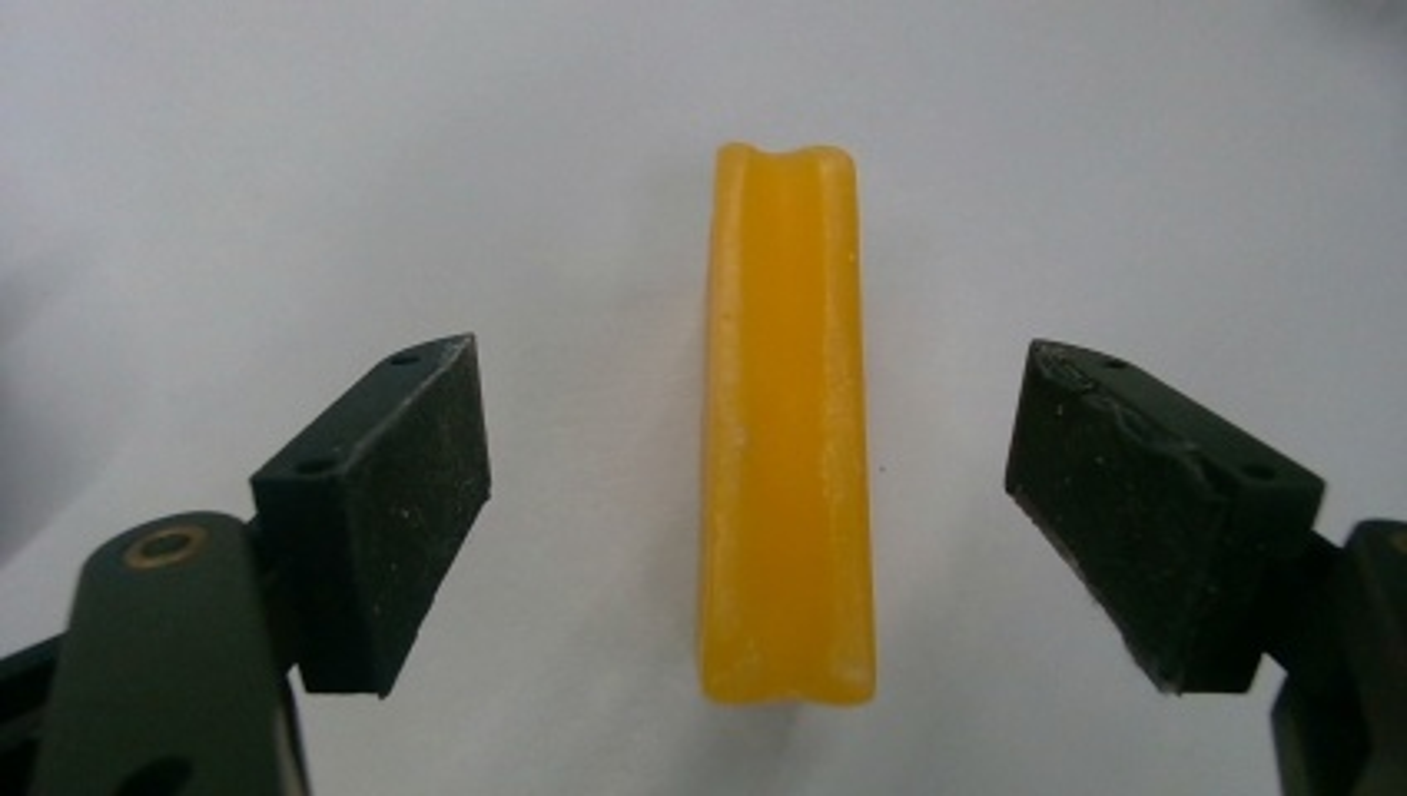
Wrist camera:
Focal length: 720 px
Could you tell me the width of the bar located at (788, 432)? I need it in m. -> 0.029 metres
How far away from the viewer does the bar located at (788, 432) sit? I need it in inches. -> 5.1 inches
